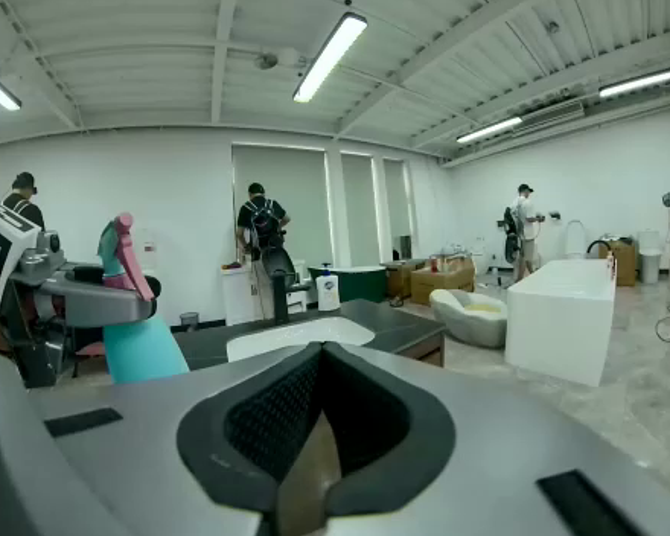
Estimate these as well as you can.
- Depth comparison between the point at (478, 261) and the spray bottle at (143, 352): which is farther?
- the point at (478, 261)
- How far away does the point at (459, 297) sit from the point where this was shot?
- roughly 8.2ft
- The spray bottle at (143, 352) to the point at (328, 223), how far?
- roughly 12.0ft
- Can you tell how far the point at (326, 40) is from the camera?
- roughly 4.1ft
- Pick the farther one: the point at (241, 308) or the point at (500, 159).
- the point at (500, 159)
